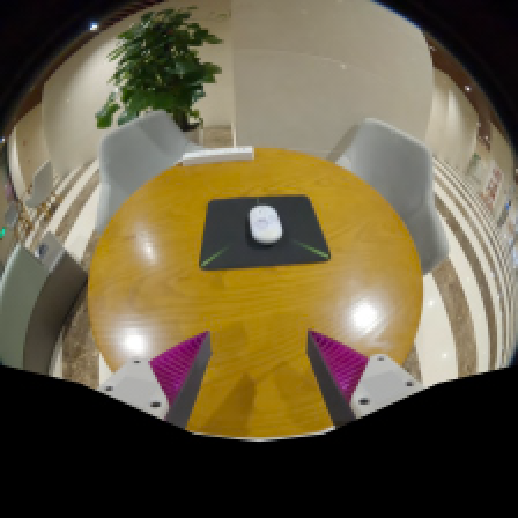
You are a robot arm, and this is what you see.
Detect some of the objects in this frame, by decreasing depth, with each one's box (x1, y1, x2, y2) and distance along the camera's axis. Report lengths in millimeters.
- gray chair: [95, 111, 201, 234], 923 mm
- gray chair: [335, 118, 449, 275], 850 mm
- white rectangular box: [183, 146, 254, 166], 577 mm
- black mouse pad: [199, 197, 331, 271], 389 mm
- white computer mouse: [250, 206, 282, 245], 381 mm

